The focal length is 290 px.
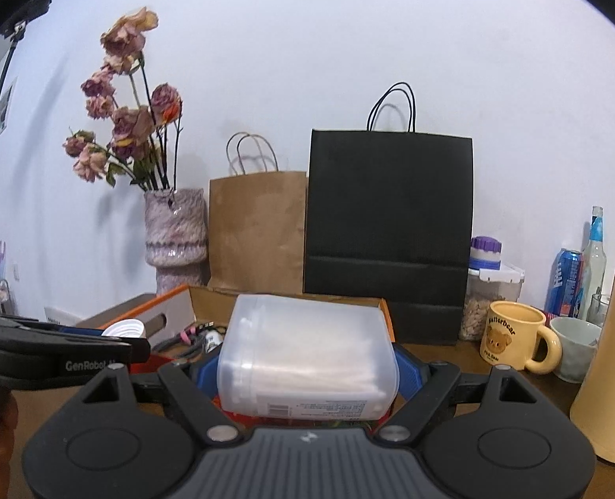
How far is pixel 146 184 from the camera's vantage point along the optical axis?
1.746ft

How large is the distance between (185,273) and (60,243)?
0.70 m

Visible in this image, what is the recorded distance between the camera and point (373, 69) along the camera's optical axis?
19.37 inches

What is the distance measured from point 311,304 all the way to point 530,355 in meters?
0.38

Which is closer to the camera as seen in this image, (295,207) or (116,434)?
(116,434)

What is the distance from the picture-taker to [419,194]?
40.6 centimetres

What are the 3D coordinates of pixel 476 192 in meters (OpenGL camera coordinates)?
(0.319, 0.115, -0.485)

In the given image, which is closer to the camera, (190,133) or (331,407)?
(331,407)

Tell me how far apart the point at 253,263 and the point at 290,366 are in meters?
0.42

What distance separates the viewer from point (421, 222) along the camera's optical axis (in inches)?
16.13

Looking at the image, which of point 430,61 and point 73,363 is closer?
point 73,363

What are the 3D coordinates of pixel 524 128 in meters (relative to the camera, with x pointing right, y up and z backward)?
(0.434, 0.261, -0.435)

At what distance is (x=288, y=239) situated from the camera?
50.8 cm

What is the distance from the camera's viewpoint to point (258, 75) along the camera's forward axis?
54.5cm

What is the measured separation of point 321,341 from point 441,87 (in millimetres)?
561

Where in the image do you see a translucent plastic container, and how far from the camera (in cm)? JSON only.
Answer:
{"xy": [309, 348], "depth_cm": 11.9}

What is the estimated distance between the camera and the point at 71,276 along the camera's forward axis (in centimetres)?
78.5

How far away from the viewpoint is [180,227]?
514mm
